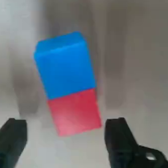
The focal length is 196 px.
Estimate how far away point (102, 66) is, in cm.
17.1
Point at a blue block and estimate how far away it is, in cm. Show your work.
Location: (63, 65)
Edge pixels: (39, 72), (89, 58)
Span in the image = sqrt((89 - 39)**2 + (72 - 58)**2) = 52 px
True span ~ 3.4 cm
Distance = focal length * true span / span in the image = 196 * 3.4 / 52 = 12.8 cm
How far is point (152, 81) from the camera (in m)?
0.182
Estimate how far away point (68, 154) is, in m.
0.204
